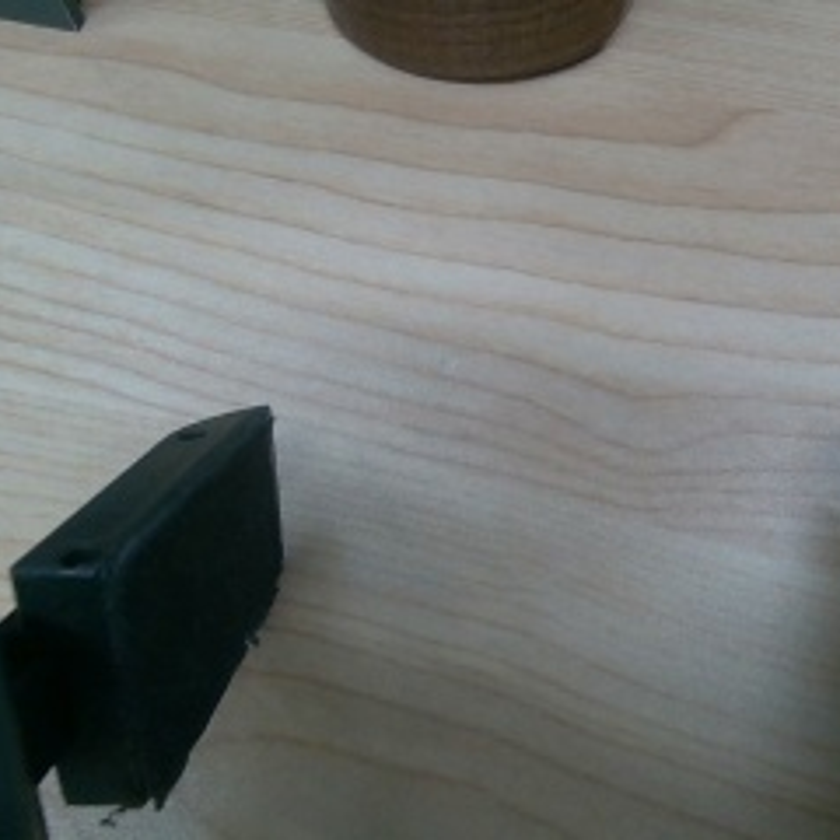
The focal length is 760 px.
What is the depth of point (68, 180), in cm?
13.5
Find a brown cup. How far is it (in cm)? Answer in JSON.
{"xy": [449, 40], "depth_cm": 13.7}
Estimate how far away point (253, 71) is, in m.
0.147
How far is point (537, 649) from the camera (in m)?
0.096
